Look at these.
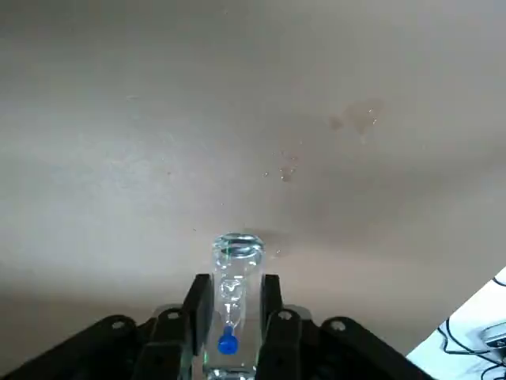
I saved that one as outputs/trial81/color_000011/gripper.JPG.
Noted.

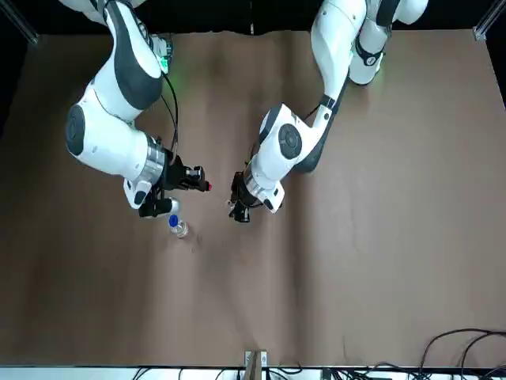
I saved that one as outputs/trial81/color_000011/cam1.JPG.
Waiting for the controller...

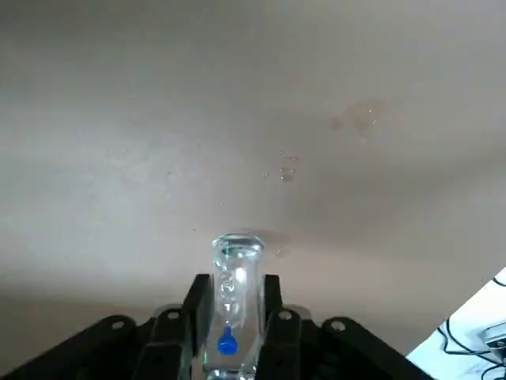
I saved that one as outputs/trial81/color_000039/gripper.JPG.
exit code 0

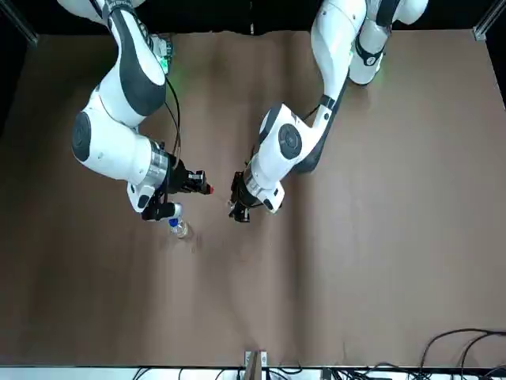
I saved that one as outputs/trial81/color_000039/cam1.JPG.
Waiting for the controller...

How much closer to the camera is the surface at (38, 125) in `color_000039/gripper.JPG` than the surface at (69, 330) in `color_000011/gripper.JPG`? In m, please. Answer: 0.245 meters
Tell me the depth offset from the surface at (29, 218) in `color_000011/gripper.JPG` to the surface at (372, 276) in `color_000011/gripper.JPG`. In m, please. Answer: 0.073 meters
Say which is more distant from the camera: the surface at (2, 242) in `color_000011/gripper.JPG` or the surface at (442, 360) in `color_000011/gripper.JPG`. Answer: the surface at (442, 360) in `color_000011/gripper.JPG`
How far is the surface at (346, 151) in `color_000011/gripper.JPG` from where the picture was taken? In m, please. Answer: 0.305 meters
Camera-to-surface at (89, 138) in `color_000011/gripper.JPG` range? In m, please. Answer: 0.293 meters
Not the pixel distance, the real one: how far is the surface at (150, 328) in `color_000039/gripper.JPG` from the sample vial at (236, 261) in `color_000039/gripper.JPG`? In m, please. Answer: 0.045 meters
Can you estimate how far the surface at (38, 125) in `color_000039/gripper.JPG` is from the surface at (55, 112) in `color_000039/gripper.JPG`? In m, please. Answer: 0.025 meters
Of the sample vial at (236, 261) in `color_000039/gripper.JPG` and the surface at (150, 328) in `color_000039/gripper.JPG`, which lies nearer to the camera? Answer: the surface at (150, 328) in `color_000039/gripper.JPG`
